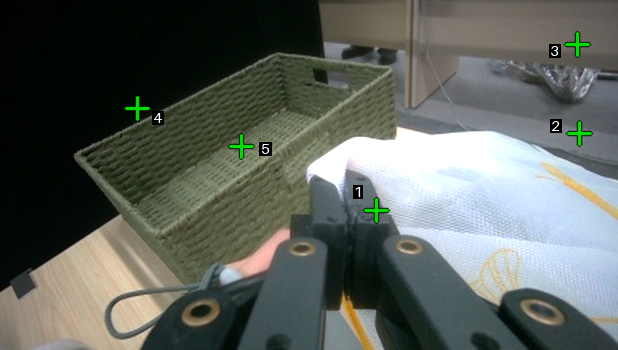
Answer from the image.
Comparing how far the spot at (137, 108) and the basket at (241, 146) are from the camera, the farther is the spot at (137, 108).
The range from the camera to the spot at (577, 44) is 45 in.
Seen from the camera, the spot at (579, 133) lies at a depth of 55 in.
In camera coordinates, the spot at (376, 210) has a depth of 3 in.
